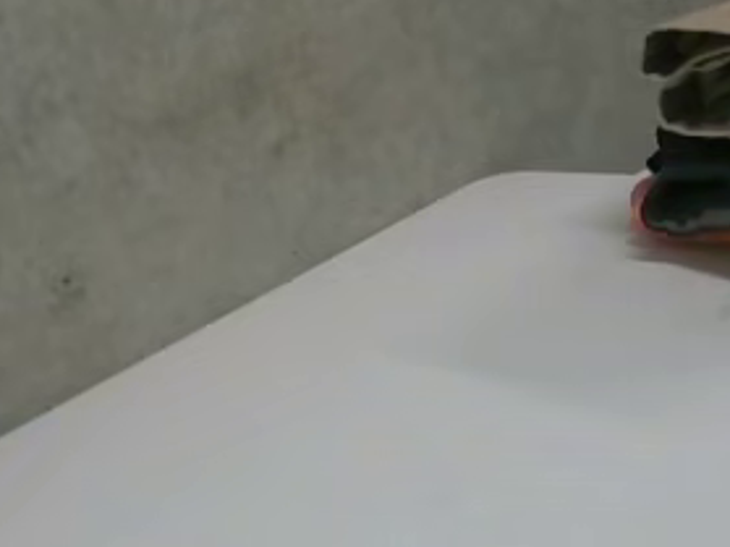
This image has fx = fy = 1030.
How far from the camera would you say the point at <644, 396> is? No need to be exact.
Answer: 53 cm
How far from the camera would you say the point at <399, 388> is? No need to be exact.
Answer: 62 cm
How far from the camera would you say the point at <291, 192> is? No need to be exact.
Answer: 86 cm
